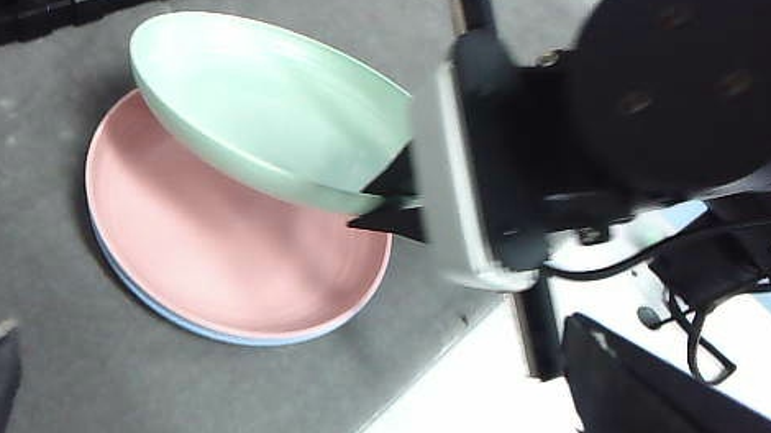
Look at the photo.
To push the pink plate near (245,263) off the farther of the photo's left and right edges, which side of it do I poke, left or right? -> left
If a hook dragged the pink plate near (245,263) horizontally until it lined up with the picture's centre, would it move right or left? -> right
